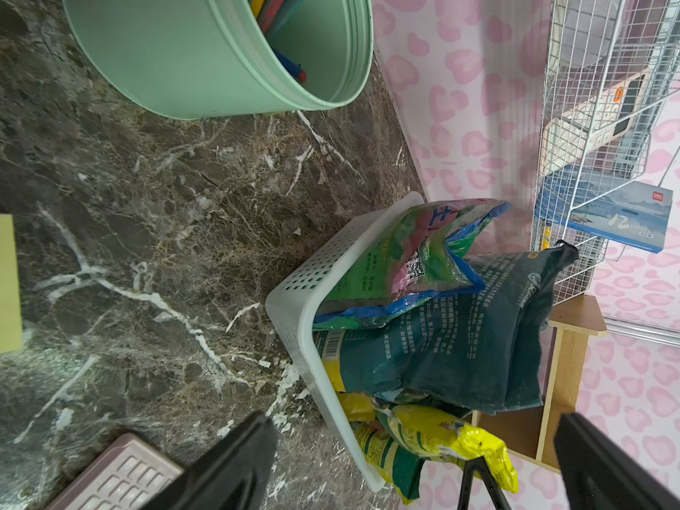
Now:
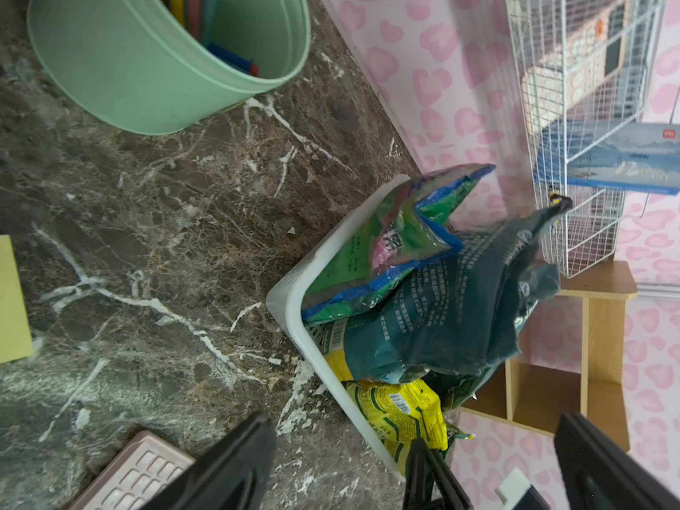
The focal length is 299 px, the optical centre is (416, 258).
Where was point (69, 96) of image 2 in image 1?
[95, 67]
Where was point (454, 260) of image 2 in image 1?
[470, 295]
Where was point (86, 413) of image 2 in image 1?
[68, 412]
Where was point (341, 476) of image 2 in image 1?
[311, 481]
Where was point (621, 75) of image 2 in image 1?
[626, 136]
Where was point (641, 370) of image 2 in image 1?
[593, 397]
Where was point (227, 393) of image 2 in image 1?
[214, 396]
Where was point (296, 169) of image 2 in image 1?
[310, 169]
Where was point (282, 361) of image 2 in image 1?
[271, 363]
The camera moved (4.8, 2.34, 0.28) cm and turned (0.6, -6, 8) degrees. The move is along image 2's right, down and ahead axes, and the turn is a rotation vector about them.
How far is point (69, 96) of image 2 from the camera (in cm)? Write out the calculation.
In image 1: (95, 67)
Lens distortion: small, but non-square pixels can throw off triangulation
Depth by eye ≈ 21.5 cm
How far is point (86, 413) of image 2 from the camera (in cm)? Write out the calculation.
In image 1: (68, 412)
Lens distortion: small, but non-square pixels can throw off triangulation
Depth by eye ≈ 22.3 cm
